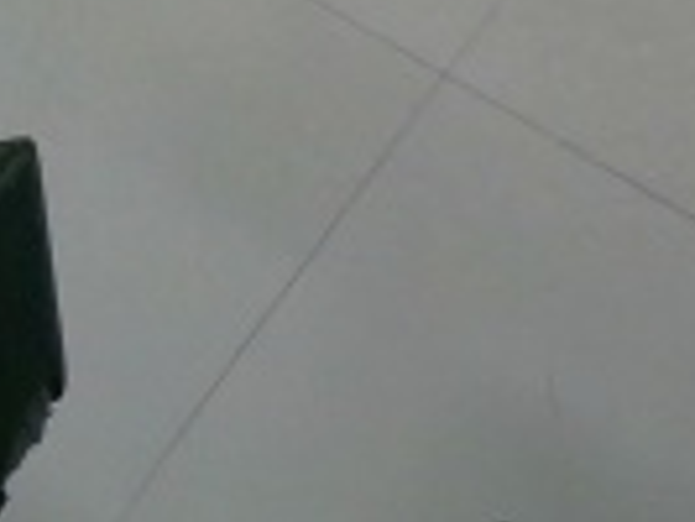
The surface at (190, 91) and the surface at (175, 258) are 1.3 inches apart.
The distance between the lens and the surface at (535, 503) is 7.1 inches.
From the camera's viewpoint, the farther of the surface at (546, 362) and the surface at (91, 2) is the surface at (91, 2).
